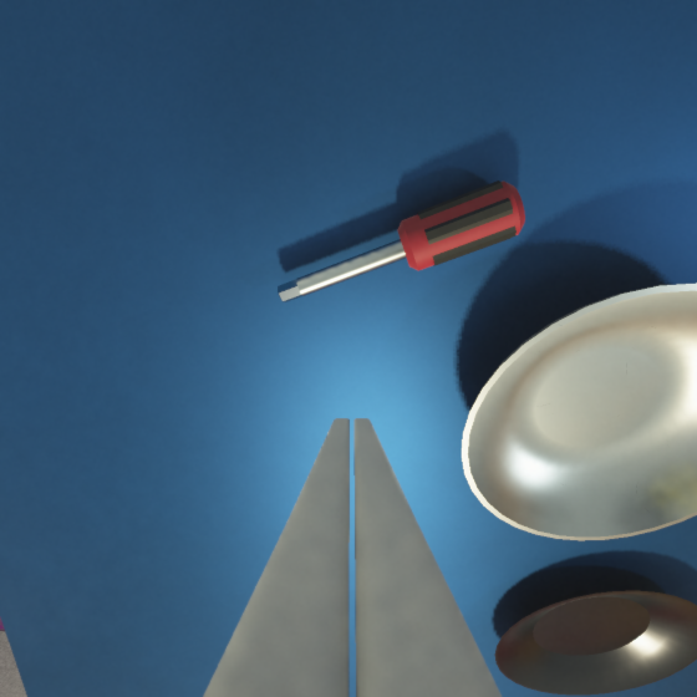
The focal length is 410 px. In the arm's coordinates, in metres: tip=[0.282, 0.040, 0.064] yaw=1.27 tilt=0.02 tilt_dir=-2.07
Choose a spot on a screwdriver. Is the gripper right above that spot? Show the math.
Screwdriver: at (430, 238)
Going straight down, the gripper lands at: (355, 272)
Gap right in the image ~ 0.030 m
Gap up in the image ~ 0.023 m
Image right, in the arm's axes = (cos(yaw), sin(yaw)) = (cos(1.27), sin(1.27)) = (0.296, 0.955)
Image up, in the arm's axes = (-sin(yaw), cos(yaw)) = (-0.955, 0.296)
Move = gap right * image right + gap up * image up = 0.030 * (0.296, 0.955) + 0.023 * (-0.955, 0.296) = (-0.013, 0.035) m
Target = tip + move = (0.282, 0.040) + (-0.013, 0.035) = (0.269, 0.075) m
Distance to move = sqrt((-0.013)**2 + 0.035**2) = 0.037 m
Lined up (within 0.02 m)? 0.037 >= 0.02, so no
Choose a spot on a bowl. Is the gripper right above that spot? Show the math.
Bowl: at (594, 421)
Going straight down, the gripper lands at: (355, 272)
Gap right in the image ~ 0.134 m
Gap up in the image ~ -0.085 m
Image right, in the arm's axes = (cos(yaw), sin(yaw)) = (cos(1.27), sin(1.27)) = (0.296, 0.955)
Image up, in the arm's axes = (-sin(yaw), cos(yaw)) = (-0.955, 0.296)
Move = gap right * image right + gap up * image up = 0.134 * (0.296, 0.955) + (-0.085) * (-0.955, 0.296) = (0.121, 0.103) m
Target = tip + move = (0.282, 0.040) + (0.121, 0.103) = (0.403, 0.143) m
Distance to move = sqrt(0.121**2 + 0.103**2) = 0.159 m
Lined up (within 0.02 m)? 0.159 >= 0.02, so no
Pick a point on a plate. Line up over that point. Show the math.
Plate: at (600, 642)
Going straight down, the gripper lands at: (355, 272)
Gap right in the image ~ 0.210 m
Gap up in the image ~ -0.326 m
Image right, in the arm's axes = (cos(yaw), sin(yaw)) = (cos(1.27), sin(1.27)) = (0.296, 0.955)
Image up, in the arm's axes = (-sin(yaw), cos(yaw)) = (-0.955, 0.296)
Move = gap right * image right + gap up * image up = 0.210 * (0.296, 0.955) + (-0.326) * (-0.955, 0.296) = (0.373, 0.104) m
Target = tip + move = (0.282, 0.040) + (0.373, 0.104) = (0.655, 0.144) m
Distance to move = sqrt(0.373**2 + 0.104**2) = 0.387 m
Lined up to begin with (within 0.02 m)? 0.387 >= 0.02, so no
